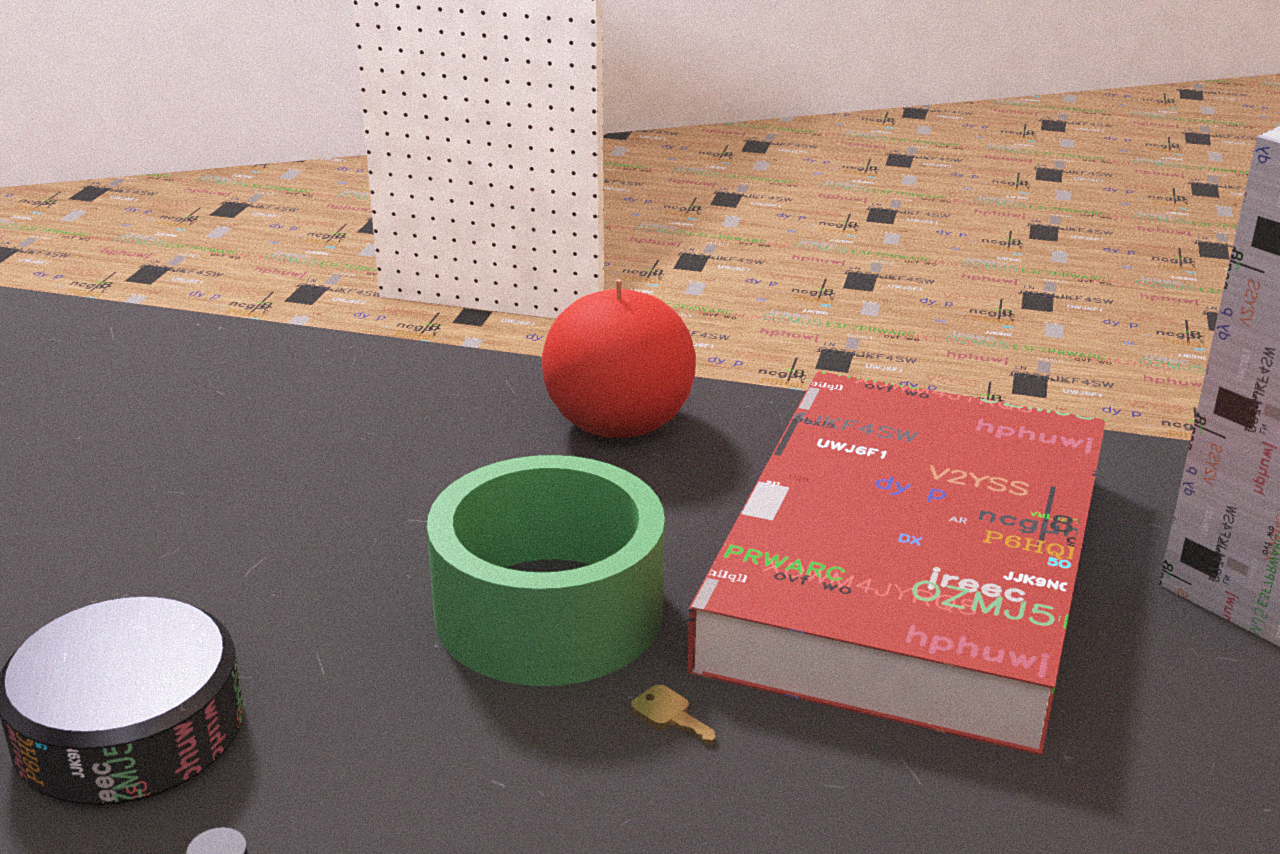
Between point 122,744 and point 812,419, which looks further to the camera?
point 812,419

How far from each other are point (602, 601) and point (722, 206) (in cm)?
282.5

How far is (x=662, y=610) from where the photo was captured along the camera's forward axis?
64.7cm

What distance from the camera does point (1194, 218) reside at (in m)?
3.319

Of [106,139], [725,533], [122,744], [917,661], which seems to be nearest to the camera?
[122,744]

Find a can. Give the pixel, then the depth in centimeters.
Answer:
(121, 700), 55.0 centimeters

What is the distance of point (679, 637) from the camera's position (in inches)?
25.12

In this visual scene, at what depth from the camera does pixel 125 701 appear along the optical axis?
54.9 cm

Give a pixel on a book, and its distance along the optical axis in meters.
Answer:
(906, 560), 0.628 meters

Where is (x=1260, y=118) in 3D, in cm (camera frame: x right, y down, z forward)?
(156.0, -77.6, 387.2)

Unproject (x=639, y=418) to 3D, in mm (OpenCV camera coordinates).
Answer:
(0, -4, 744)

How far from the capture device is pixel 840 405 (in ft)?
2.419

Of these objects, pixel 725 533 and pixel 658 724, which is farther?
pixel 725 533

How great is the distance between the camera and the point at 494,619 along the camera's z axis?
0.599 m

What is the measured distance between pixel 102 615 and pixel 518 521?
176 millimetres

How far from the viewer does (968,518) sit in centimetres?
65.5

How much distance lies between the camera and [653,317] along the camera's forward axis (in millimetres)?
743

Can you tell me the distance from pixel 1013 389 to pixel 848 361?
0.957ft

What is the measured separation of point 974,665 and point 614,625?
139mm
